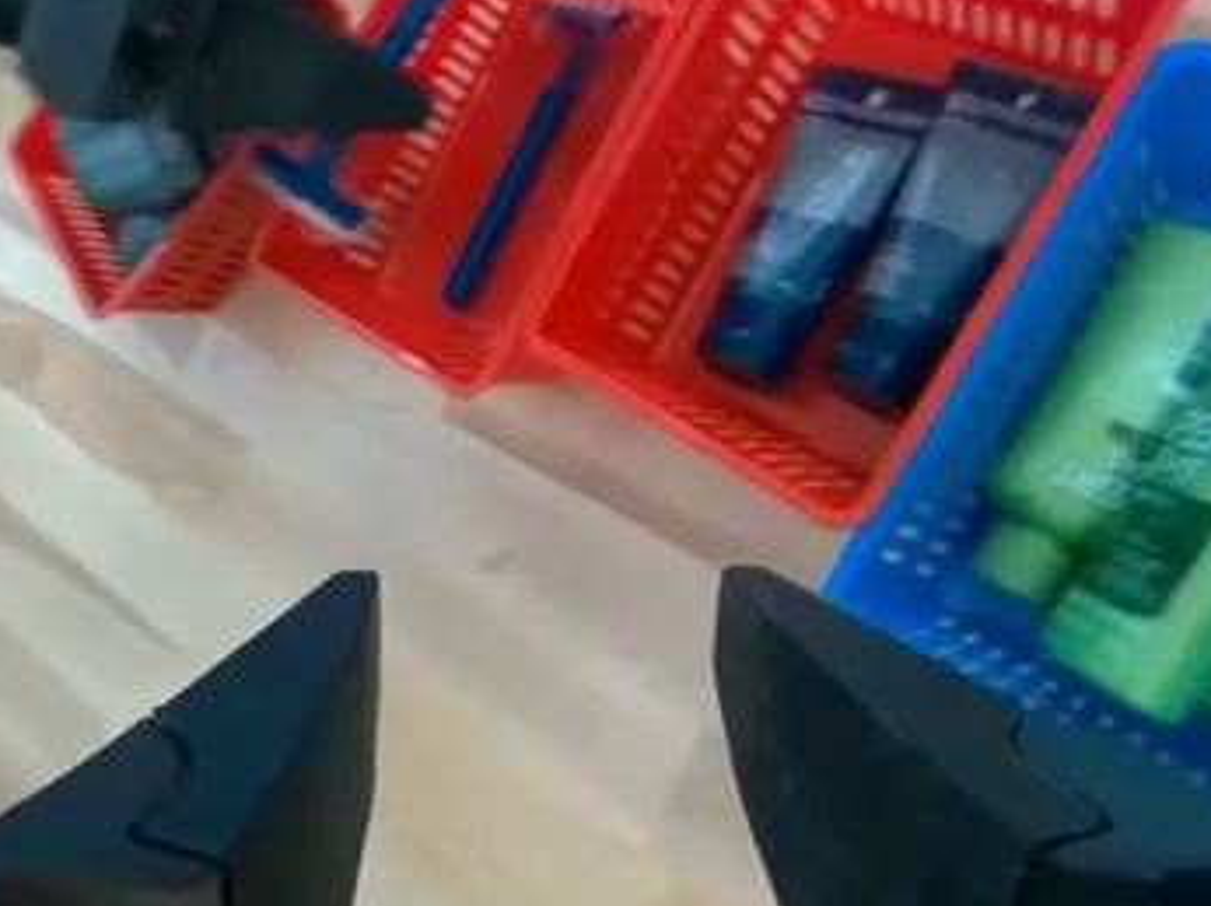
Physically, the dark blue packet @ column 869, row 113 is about 101 mm in length.
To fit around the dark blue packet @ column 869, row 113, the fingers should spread 33 mm.
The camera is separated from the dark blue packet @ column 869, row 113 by 333 mm.
